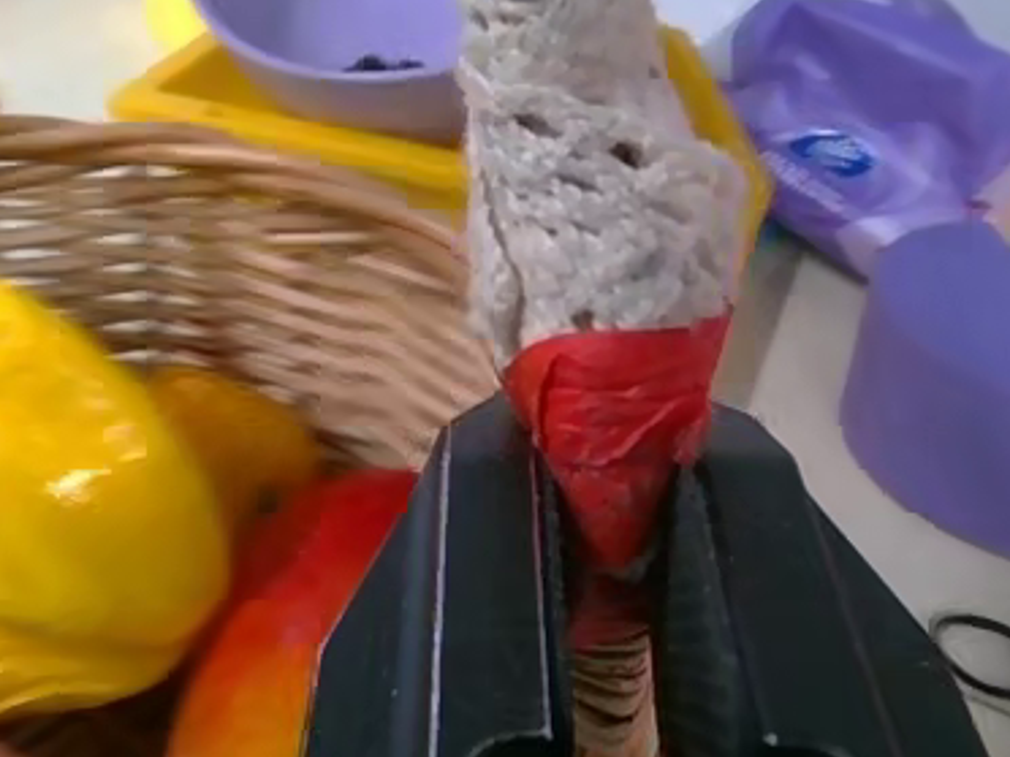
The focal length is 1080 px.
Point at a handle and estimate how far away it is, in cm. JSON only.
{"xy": [576, 88], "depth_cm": 7.7}
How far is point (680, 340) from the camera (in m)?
0.073
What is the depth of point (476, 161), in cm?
8.2
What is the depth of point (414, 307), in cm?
21.2
